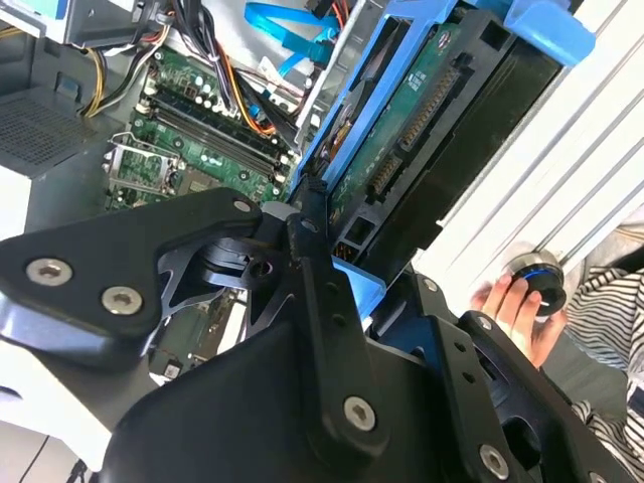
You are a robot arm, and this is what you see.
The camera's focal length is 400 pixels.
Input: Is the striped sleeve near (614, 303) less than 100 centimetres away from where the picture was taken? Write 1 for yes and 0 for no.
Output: 1
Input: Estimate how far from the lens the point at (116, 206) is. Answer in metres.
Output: 0.459 metres.
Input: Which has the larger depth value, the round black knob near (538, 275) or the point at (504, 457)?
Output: The round black knob near (538, 275).
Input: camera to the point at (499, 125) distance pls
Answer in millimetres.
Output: 104 millimetres.
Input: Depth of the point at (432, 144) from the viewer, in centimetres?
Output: 11.0 centimetres.
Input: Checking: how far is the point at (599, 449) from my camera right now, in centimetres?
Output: 8.8 centimetres.
